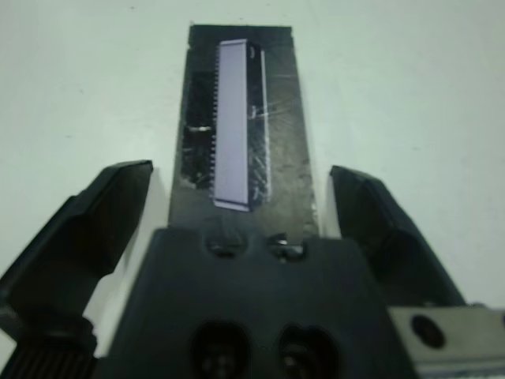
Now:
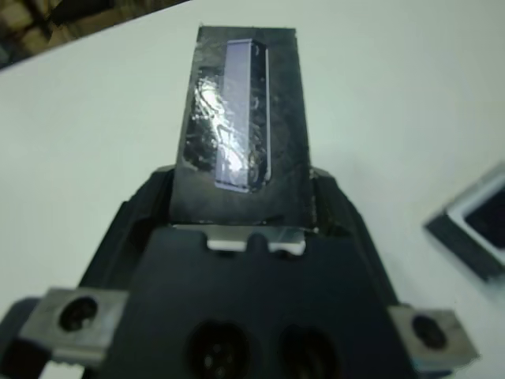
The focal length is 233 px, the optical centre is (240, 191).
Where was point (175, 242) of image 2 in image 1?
on the gripper
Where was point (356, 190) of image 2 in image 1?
[456, 202]
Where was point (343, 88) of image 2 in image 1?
[478, 47]
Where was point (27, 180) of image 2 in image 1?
[14, 42]
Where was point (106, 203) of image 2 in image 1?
[104, 104]
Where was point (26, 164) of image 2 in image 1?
[19, 21]
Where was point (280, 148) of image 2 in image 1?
moved
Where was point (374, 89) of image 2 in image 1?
out of view
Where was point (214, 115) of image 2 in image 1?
moved
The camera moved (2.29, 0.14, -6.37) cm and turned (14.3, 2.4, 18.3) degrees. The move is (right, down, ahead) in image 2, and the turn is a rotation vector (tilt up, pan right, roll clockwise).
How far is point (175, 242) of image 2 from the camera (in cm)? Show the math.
Same point in image 1: it moves with the camera, so can't triangulate
Depth by eye ~ 5.6 cm
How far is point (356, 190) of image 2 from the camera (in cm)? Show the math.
Same point in image 1: (456, 202)
Lens distortion: small
Corrected for the turn = (456, 202) rotated by (-14.3, -2.4, -18.3) degrees = (442, 193)
Disparity in x = 442 - 356 = 86 px
Pixels from centre = 442 - 240 = 202 px
Depth = (focal length * move right - pixels from centre * move ahead) / disparity = (233 * 2.29 - 202 * (-6.37)) / 86 = (533.57 - (-1286.74)) / 86 = 1820.31 / 86 = 21.2 cm
